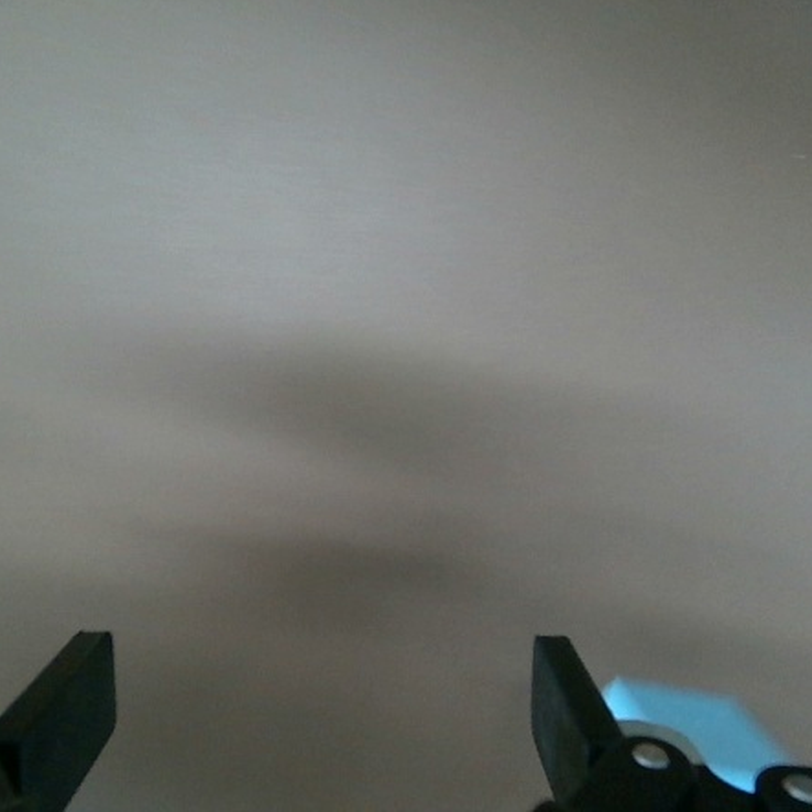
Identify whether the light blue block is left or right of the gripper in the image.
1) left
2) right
2
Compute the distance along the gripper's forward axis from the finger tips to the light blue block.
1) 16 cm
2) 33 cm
1
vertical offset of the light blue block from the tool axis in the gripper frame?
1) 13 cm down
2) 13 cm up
1
